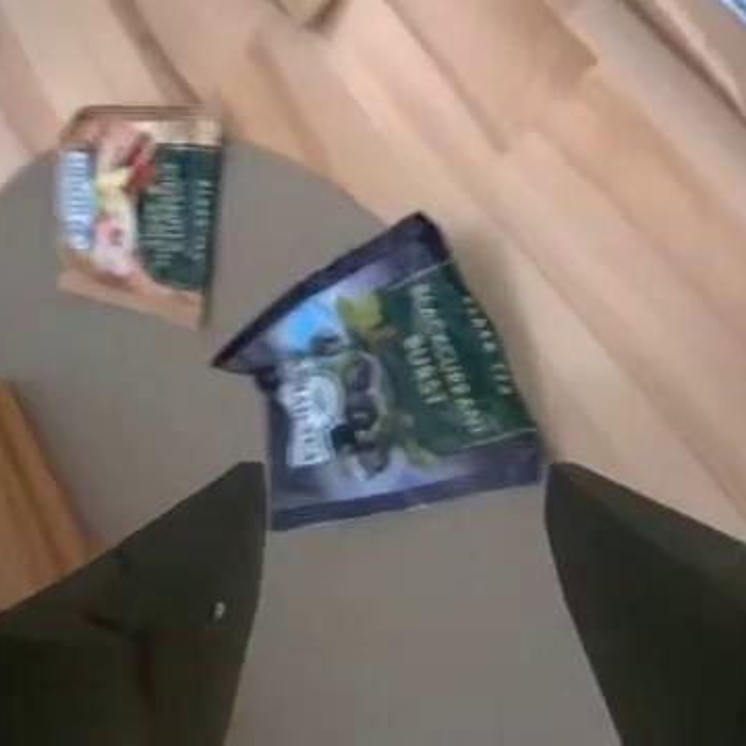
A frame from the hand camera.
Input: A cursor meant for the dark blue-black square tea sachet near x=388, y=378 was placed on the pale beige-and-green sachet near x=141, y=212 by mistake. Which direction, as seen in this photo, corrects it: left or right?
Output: Right.
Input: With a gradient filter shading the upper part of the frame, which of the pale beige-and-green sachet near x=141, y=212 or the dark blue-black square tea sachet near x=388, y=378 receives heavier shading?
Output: The pale beige-and-green sachet.
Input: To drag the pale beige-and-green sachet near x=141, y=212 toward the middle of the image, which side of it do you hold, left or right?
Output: Right.
